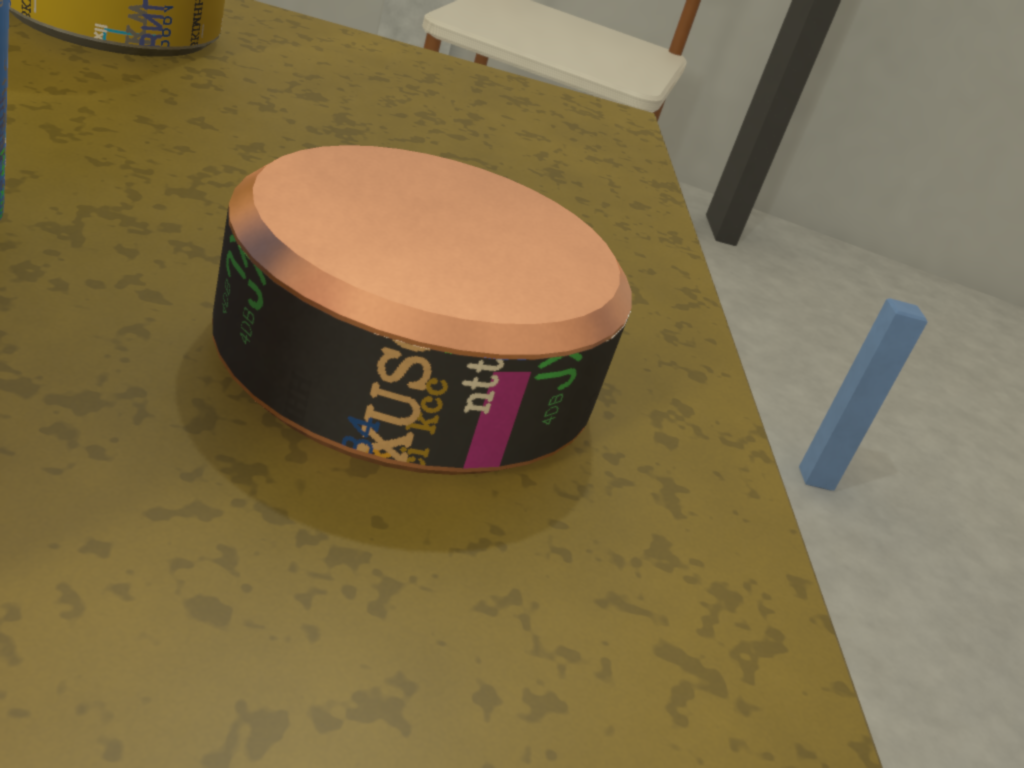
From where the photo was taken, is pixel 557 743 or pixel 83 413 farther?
pixel 83 413

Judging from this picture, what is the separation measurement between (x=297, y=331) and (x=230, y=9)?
283 millimetres

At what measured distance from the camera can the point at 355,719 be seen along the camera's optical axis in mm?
151

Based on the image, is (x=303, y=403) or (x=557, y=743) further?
(x=303, y=403)

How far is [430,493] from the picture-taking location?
199mm

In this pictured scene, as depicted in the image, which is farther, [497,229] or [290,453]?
[497,229]

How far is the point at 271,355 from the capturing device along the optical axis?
0.640 ft

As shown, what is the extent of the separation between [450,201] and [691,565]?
0.092 meters

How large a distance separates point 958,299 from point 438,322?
2.822 metres

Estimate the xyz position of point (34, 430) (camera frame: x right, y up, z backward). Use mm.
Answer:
(-83, -8, -184)

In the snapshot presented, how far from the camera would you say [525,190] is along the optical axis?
9.70 inches

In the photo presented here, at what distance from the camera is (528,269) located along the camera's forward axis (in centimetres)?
21.1

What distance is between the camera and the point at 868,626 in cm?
149.0

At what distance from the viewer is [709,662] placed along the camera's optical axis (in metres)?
0.182

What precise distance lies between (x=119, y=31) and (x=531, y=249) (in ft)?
0.649

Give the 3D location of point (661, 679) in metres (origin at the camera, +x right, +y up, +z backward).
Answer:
(0.025, -0.049, -0.175)

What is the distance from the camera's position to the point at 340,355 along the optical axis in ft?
0.614
